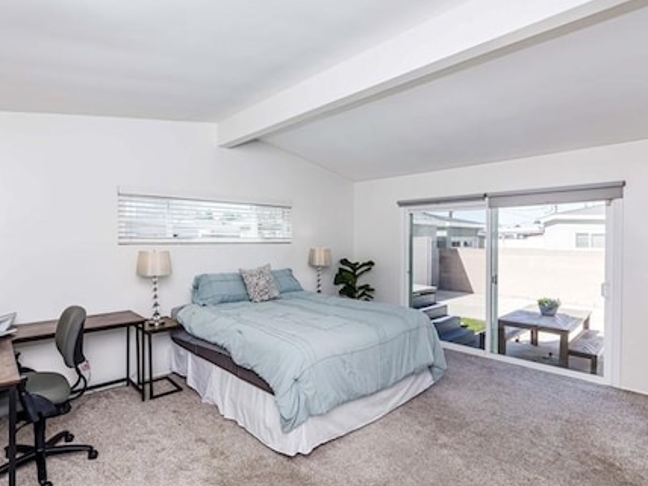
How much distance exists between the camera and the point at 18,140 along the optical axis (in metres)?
3.08

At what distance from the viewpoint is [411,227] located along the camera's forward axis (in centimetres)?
558

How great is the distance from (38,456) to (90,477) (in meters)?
0.31

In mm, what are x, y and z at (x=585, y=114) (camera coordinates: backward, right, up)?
(-3321, 2048, 1030)

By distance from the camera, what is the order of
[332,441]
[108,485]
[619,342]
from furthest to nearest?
[619,342]
[332,441]
[108,485]

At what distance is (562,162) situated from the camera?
13.7ft

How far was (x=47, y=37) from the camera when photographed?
1.97 meters

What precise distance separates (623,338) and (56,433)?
15.6ft

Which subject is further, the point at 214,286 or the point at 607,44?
the point at 214,286

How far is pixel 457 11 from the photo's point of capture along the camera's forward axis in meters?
2.09

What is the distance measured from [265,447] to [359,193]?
4.11 metres

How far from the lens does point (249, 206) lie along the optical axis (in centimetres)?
476

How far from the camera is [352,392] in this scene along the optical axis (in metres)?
2.82

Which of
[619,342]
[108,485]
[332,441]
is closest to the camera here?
[108,485]

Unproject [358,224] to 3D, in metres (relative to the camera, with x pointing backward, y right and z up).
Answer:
(-6.11, 0.48, 0.29)

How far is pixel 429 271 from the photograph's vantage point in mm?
5457

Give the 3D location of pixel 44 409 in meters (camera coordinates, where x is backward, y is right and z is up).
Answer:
(-2.15, -1.57, -0.93)

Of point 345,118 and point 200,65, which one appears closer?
point 200,65

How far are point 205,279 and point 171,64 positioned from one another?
87.8 inches

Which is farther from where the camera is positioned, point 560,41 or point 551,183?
point 551,183

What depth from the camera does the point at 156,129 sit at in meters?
3.88

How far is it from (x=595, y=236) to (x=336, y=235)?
3010 millimetres

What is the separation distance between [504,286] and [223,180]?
340 cm
